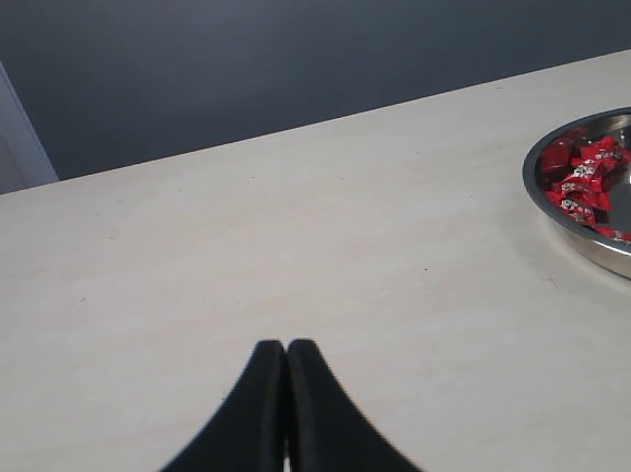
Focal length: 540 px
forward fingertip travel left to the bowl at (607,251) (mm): 228
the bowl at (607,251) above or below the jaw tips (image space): above
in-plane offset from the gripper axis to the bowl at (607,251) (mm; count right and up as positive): [212, -61]
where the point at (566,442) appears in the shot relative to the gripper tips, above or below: below
